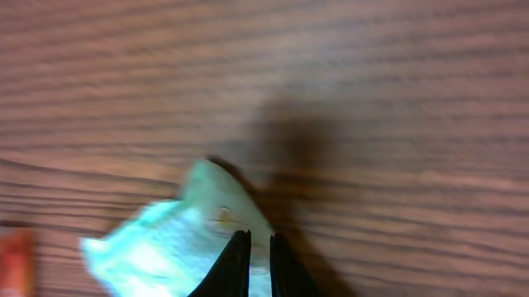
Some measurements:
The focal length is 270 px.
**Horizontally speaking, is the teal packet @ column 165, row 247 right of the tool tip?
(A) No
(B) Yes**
A

